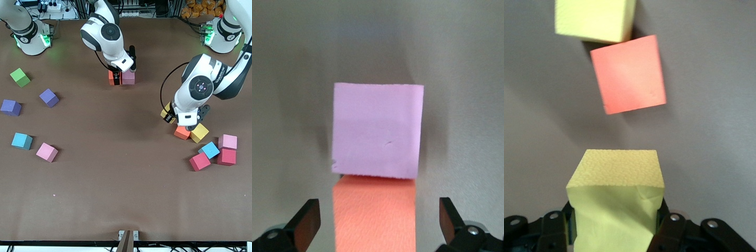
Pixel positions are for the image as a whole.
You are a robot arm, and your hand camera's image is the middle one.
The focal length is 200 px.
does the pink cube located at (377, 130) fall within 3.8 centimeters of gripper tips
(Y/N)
N
